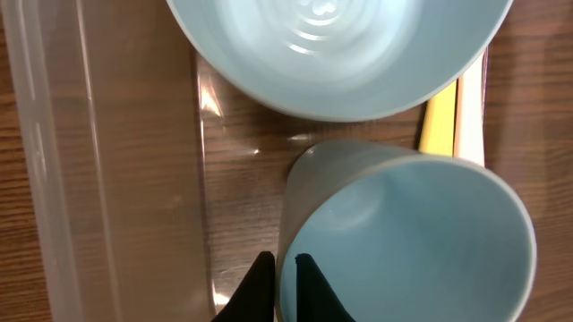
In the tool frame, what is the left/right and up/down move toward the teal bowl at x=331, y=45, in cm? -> 2.2 right, 6.1 up
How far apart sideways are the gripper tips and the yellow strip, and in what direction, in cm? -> 8.3 right
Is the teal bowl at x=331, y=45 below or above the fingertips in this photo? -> above
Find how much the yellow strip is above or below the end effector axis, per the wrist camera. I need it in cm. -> 2.5 up
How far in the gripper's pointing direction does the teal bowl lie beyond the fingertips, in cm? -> 8.1
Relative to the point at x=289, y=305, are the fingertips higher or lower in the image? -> higher
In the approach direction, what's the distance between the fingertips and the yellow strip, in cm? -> 8.1
